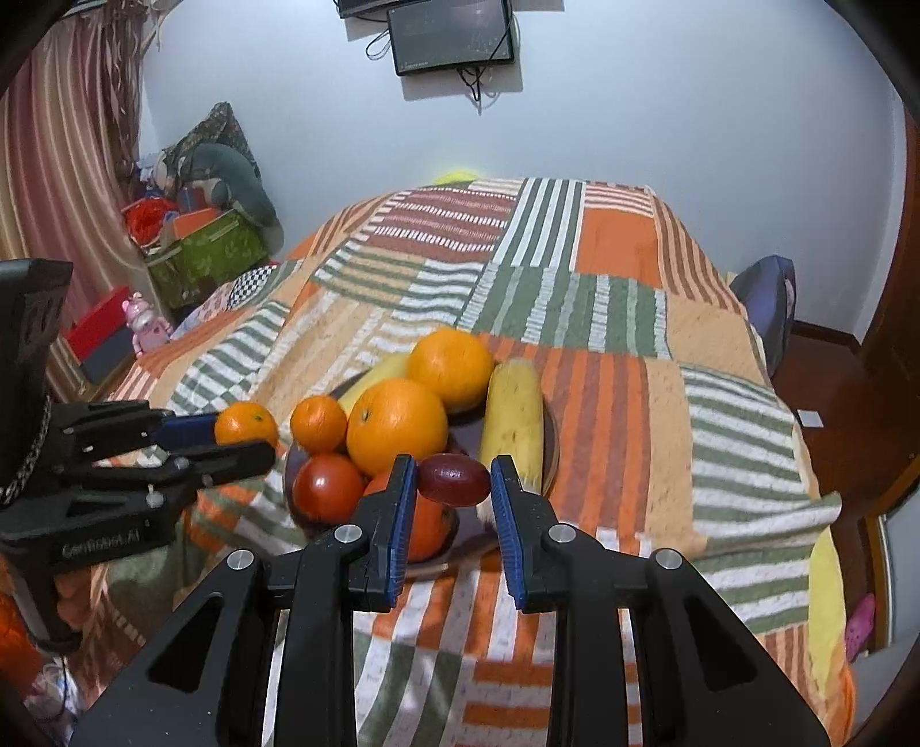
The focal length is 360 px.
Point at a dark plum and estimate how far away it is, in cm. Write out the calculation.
Location: (453, 478)
Edge pixels: (453, 453), (453, 507)
Apparent size = 507 - 453 = 54 px
Physical size ~ 1.8 cm
Depth = focal length * physical size / apparent size = 360 * 1.8 / 54 = 12.0 cm
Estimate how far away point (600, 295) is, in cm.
35.5
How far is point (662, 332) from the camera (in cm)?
32.8
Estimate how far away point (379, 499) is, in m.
0.092
